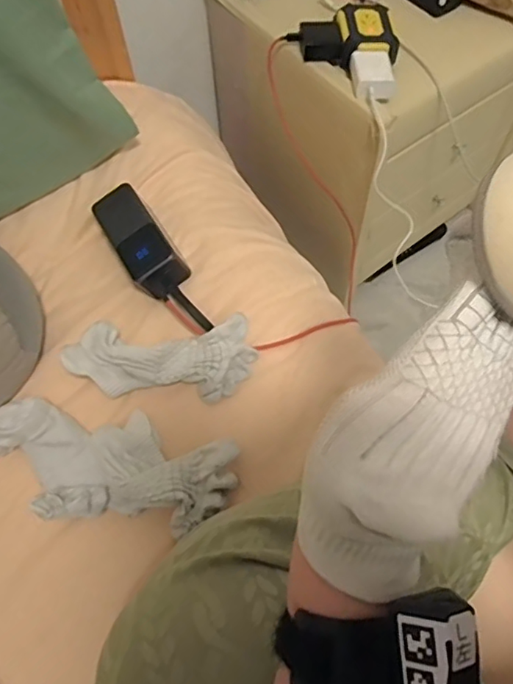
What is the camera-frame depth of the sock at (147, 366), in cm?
53.0
